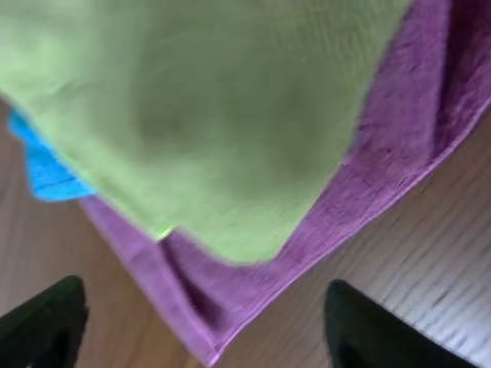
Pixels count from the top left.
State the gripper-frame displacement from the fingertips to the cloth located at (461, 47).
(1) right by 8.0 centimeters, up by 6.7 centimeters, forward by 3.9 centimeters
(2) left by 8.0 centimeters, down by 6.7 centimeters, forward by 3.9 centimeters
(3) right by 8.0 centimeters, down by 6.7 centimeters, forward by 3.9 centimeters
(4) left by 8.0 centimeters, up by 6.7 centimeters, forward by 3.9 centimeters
(1) right by 8.0 centimeters, up by 6.7 centimeters, forward by 3.9 centimeters
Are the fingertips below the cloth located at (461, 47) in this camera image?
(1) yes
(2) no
(1) yes
